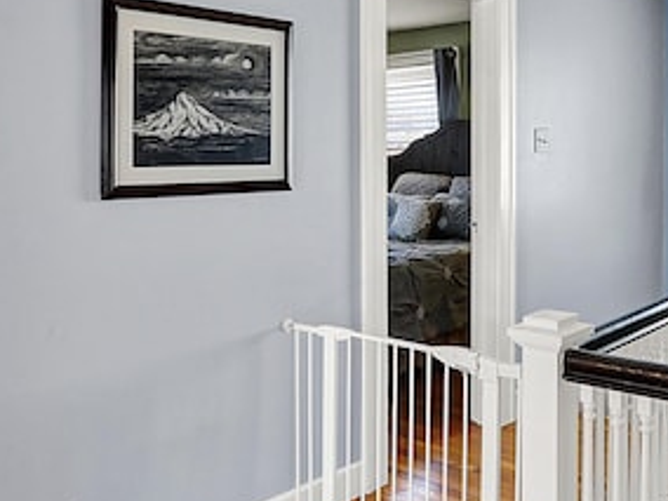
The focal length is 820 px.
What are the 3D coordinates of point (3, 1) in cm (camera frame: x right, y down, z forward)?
(-84, -65, 219)

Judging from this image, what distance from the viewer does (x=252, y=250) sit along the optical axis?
2.80 metres

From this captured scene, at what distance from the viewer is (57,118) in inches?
91.5

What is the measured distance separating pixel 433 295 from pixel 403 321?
219mm

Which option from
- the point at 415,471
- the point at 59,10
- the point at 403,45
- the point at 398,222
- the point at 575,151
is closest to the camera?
the point at 59,10

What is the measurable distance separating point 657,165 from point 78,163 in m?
3.81

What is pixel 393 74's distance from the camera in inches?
257

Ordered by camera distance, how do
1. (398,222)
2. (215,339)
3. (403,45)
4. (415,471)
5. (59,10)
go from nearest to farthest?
1. (59,10)
2. (215,339)
3. (415,471)
4. (398,222)
5. (403,45)

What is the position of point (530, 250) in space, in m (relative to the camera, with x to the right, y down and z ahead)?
(0.97, 0.00, 3.99)

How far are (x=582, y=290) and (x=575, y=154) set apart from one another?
29.1 inches

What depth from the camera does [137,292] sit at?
2530 millimetres

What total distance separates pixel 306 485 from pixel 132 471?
2.25 ft

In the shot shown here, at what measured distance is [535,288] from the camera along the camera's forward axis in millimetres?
4039

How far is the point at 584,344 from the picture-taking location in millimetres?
2006

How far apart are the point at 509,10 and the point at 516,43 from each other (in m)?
0.16

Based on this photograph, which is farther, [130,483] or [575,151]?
[575,151]

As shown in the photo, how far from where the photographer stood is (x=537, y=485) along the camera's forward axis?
206cm

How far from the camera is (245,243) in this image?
2783 mm

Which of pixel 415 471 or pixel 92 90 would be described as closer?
pixel 92 90

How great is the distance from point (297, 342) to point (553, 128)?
6.36 ft

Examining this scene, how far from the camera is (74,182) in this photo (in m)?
2.37

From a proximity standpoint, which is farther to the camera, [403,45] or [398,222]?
[403,45]

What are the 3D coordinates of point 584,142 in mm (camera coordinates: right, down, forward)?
(1366, -587, 4322)
